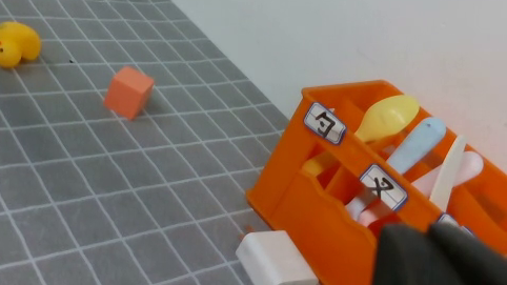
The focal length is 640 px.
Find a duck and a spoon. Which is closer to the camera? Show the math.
Duck: at (17, 42), depth ~ 64.6 cm
Spoon: at (388, 116), depth ~ 57.3 cm
Depths: 57.3 < 64.6
Answer: spoon
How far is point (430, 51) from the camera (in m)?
0.630
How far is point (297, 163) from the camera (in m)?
0.558
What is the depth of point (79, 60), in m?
0.687
